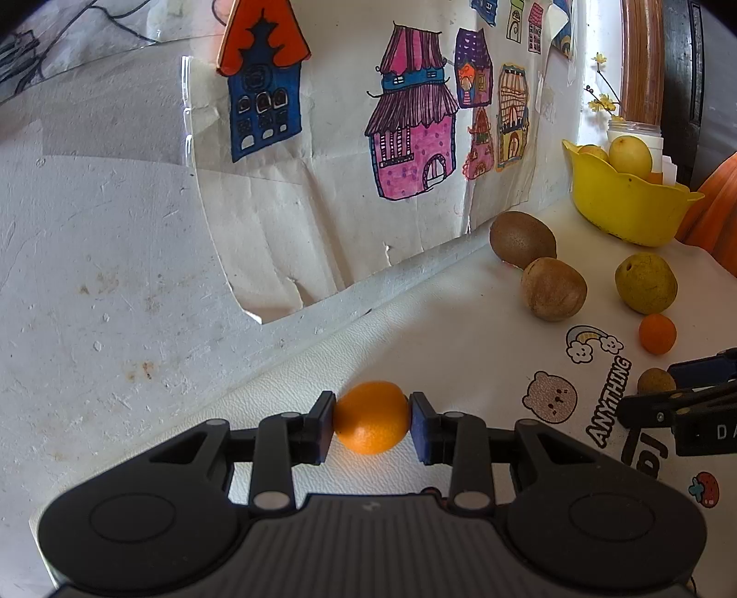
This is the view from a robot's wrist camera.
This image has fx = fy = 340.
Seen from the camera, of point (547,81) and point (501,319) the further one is point (547,81).
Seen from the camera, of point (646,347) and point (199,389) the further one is point (646,347).
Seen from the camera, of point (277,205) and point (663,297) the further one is point (663,297).
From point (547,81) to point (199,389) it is 46.7 cm.
